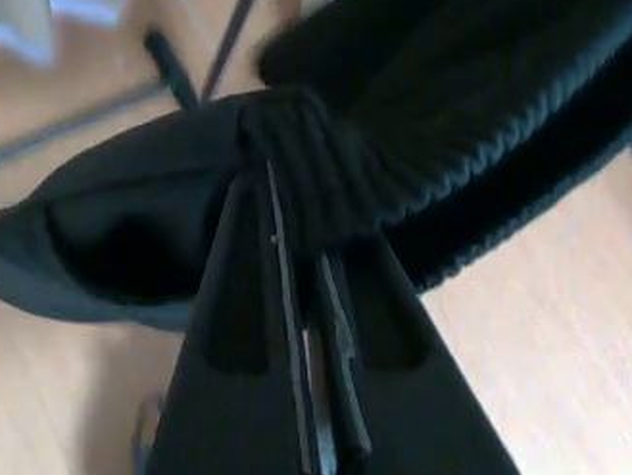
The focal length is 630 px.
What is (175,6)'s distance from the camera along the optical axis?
4.126 ft

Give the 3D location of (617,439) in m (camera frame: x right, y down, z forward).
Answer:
(0.599, 0.404, 1.353)

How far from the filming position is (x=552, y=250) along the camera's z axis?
4.658 feet

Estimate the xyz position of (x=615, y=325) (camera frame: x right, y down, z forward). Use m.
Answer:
(0.629, 0.185, 1.422)

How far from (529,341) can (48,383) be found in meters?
0.94

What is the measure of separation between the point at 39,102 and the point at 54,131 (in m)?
0.07

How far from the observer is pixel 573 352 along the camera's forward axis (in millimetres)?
1373

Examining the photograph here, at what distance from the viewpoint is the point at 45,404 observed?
1.02 meters

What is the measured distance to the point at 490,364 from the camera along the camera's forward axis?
1306 millimetres

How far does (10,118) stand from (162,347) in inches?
19.89

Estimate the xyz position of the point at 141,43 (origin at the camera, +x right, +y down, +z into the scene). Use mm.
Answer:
(-351, -390, 1212)

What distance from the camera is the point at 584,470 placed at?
1314 millimetres

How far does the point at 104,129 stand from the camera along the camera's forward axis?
1148 millimetres

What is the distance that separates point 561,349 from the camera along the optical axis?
4.476ft

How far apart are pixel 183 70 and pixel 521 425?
96.2 cm

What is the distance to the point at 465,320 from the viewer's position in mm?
1313
